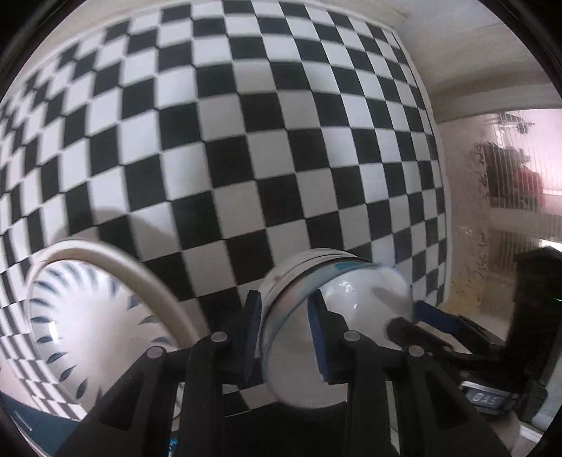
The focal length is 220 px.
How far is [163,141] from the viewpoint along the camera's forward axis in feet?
0.511

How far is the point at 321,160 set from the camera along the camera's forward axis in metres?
0.209

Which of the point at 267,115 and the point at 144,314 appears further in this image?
the point at 267,115

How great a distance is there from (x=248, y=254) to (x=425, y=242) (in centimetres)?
26.9

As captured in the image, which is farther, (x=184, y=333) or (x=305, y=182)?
(x=305, y=182)

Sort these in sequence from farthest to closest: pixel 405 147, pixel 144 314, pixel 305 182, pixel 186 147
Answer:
1. pixel 405 147
2. pixel 305 182
3. pixel 186 147
4. pixel 144 314

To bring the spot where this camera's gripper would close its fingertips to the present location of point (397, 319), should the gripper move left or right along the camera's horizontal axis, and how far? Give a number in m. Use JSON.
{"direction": "right", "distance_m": 0.082}

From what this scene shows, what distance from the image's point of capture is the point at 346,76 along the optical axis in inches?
8.08

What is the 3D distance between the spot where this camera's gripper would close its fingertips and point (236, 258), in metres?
0.078

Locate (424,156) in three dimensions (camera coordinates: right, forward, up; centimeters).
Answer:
(22.0, 26.5, 12.9)

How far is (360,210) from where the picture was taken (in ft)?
0.766

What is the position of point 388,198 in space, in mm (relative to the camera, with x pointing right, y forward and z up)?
(133, 247, 52)

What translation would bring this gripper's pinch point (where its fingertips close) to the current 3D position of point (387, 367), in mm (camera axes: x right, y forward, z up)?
(39, -68, -13)

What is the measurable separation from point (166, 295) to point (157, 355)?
0.088 metres

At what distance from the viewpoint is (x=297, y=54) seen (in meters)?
0.181

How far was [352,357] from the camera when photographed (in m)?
0.069

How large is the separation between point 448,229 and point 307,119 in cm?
31.7

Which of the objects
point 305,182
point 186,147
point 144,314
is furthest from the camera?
point 305,182

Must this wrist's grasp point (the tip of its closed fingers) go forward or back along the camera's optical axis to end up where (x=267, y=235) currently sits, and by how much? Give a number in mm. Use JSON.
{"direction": "forward", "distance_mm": 70}

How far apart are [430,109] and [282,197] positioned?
330 mm

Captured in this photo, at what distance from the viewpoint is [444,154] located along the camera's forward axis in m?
0.281

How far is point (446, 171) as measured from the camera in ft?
0.942

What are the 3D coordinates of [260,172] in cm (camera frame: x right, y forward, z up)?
(-2.1, 19.1, 6.1)

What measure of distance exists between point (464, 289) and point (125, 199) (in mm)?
630

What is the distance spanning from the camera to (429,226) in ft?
0.937

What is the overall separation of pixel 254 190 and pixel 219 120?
7.6 cm
